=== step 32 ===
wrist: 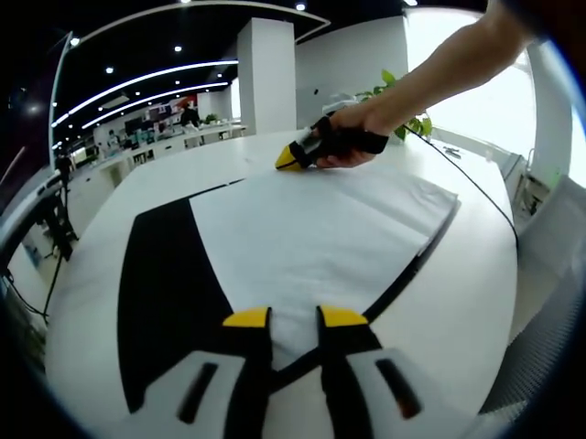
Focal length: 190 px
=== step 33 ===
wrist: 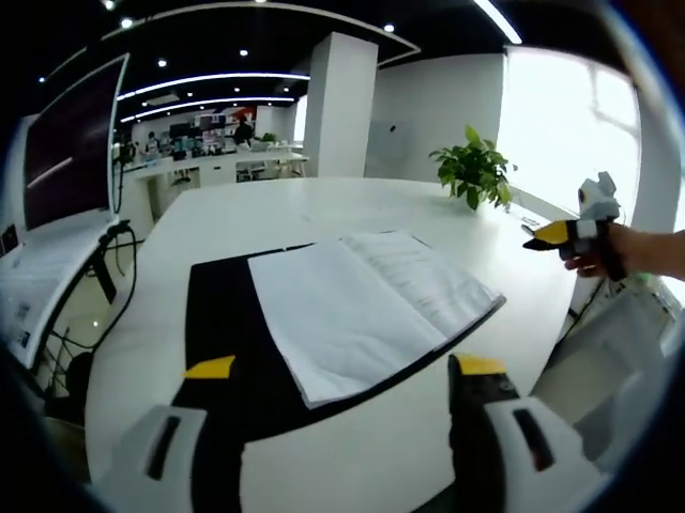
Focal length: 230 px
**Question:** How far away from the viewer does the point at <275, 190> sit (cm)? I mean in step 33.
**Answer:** 82.6 cm

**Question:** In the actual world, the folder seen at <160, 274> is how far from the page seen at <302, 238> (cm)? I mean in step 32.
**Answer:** 14.7 cm

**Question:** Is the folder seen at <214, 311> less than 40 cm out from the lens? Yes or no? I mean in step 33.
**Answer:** yes

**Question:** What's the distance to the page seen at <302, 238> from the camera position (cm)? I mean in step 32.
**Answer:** 18.7 cm

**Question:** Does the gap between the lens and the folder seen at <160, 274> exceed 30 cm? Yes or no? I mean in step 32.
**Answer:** no

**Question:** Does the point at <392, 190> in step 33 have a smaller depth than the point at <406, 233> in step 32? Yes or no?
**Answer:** no

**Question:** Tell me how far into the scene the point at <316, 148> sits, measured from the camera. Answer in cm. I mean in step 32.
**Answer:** 30.4 cm

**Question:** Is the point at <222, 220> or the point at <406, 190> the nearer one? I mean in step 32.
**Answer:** the point at <222, 220>

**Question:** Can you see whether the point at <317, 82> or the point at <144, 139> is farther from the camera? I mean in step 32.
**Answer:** the point at <144, 139>

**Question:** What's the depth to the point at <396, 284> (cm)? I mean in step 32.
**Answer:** 13.4 cm

